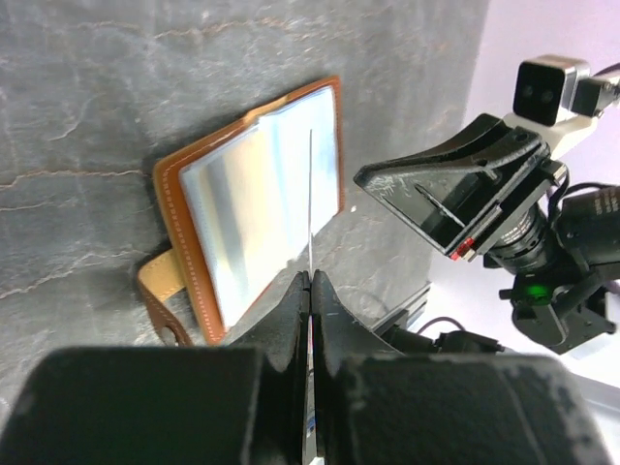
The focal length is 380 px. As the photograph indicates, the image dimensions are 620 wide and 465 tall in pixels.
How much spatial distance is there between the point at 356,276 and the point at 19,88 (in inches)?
12.86

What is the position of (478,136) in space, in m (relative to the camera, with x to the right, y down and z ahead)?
(0.117, -0.070, 0.272)

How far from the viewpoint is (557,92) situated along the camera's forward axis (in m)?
0.258

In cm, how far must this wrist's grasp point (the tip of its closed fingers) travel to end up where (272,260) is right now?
8.2

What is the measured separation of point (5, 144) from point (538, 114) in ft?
1.015

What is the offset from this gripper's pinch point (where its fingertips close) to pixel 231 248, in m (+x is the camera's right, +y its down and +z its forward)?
(-0.040, -0.012, 0.039)

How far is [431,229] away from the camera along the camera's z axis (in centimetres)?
27.4

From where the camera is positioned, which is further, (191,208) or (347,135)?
(347,135)

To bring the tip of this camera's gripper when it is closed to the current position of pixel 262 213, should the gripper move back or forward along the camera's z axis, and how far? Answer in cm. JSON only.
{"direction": "forward", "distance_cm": 5.7}

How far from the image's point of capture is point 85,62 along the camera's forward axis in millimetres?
121

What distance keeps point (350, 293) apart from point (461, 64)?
444 mm

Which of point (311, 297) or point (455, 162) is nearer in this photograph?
point (311, 297)

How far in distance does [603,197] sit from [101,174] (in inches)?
12.83

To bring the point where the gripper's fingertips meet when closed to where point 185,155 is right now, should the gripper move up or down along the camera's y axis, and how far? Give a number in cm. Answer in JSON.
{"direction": "up", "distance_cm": 5.1}

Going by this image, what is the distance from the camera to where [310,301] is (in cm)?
11.2

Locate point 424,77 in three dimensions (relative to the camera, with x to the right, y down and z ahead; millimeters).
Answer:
(130, -187, 449)

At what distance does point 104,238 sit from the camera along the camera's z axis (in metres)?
0.141

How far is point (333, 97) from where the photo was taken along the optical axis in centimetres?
24.9

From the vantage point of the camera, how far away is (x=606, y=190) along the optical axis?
0.282 metres

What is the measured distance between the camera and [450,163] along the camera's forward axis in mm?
255

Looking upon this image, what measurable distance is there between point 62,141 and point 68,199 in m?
0.019

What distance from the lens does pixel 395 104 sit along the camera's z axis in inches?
15.05

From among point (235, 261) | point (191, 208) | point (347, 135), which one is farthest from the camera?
point (347, 135)

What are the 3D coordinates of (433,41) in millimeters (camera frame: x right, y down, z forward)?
(140, -229, 448)

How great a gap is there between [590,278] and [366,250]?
198 millimetres

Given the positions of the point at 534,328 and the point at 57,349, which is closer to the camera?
the point at 57,349

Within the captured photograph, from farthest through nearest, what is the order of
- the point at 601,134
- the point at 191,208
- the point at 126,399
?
the point at 601,134, the point at 191,208, the point at 126,399
